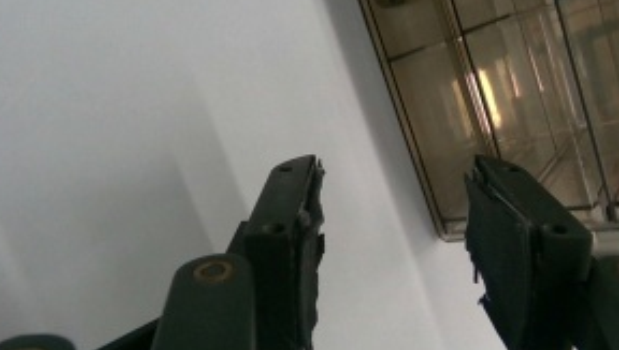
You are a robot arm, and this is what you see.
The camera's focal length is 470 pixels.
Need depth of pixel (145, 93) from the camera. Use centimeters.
12.5 centimeters.

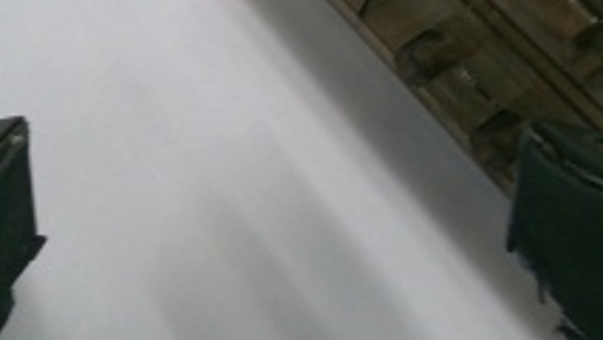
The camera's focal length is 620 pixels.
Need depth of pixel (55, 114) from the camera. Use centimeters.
14.3 centimeters.

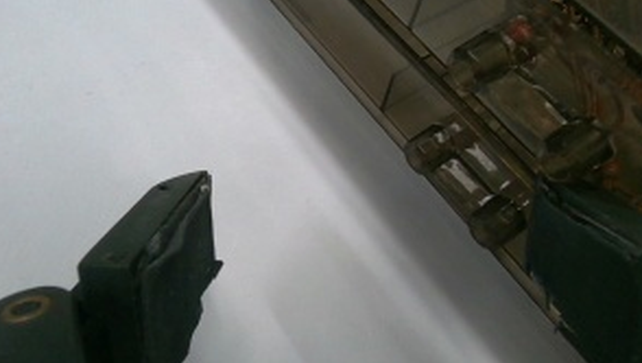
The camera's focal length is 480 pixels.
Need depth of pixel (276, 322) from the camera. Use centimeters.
12.3 centimeters.

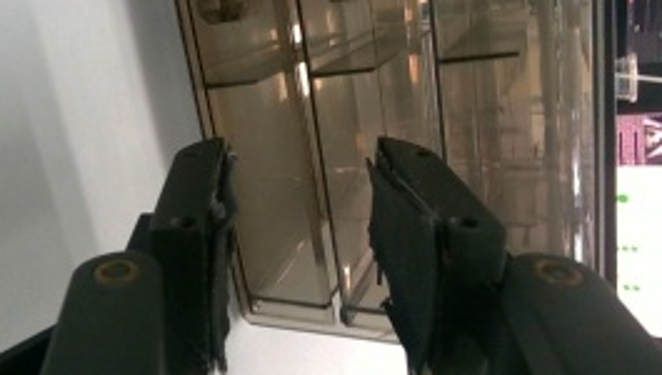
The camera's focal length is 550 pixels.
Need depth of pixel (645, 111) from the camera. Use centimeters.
175.6 centimeters.

